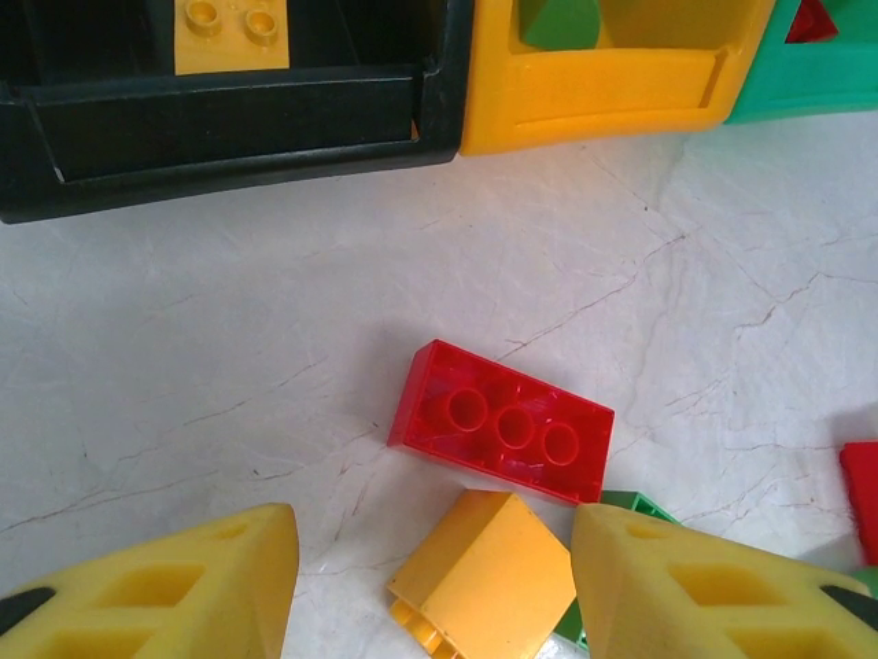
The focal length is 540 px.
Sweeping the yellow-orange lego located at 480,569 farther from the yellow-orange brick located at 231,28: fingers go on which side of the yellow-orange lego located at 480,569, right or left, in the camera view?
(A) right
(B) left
B

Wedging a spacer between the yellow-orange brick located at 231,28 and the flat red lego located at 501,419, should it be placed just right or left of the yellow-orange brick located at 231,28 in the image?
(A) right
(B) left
A

